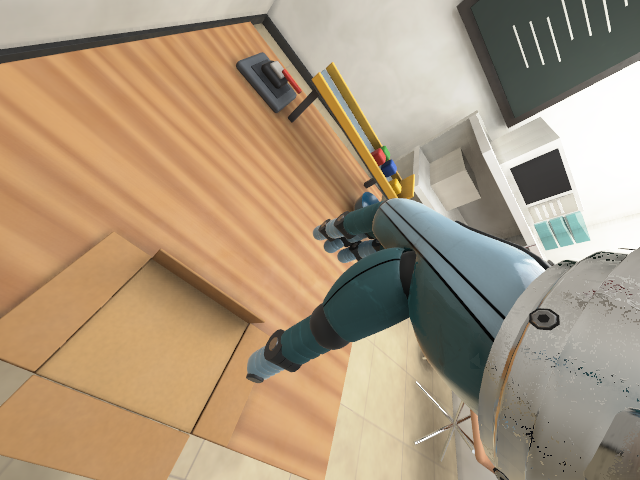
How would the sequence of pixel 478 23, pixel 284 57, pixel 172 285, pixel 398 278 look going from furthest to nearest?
pixel 284 57 → pixel 478 23 → pixel 172 285 → pixel 398 278

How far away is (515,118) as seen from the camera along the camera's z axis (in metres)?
2.256

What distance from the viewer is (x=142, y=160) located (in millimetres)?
338

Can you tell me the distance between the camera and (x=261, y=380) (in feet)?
0.371

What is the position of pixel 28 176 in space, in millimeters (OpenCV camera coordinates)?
(-307, -67, 253)

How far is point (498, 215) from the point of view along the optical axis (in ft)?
9.276

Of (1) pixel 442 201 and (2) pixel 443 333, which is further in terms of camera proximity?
(1) pixel 442 201

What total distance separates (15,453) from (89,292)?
13.0 centimetres

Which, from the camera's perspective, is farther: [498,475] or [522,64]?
[522,64]

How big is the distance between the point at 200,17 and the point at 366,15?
1.411 metres

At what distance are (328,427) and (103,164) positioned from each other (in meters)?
0.516

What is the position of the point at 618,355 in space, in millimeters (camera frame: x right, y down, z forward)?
(38, 15, 31)

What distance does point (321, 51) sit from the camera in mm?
2398

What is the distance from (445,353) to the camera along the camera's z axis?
6.0 cm

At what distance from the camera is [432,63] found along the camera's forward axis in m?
2.217

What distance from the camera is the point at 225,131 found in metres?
0.463

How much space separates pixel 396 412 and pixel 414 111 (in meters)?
2.798

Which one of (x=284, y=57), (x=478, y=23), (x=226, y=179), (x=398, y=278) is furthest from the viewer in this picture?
(x=284, y=57)

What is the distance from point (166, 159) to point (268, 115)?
0.965 feet

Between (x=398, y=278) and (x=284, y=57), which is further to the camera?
(x=284, y=57)

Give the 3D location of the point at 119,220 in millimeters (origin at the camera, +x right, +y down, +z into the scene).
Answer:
(-247, -24, 296)

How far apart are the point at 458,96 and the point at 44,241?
2989mm

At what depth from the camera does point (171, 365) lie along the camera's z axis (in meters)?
0.282
